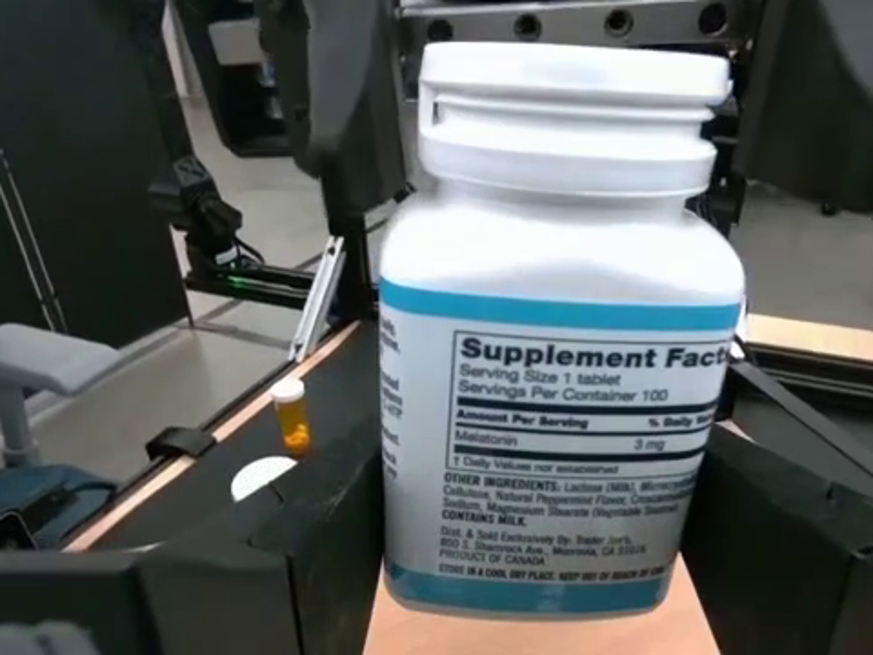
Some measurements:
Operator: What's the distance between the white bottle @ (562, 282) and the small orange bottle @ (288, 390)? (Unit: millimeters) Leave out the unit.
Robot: 448
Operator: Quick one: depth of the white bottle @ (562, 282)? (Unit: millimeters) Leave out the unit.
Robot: 70
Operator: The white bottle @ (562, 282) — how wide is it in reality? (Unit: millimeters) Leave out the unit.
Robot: 45
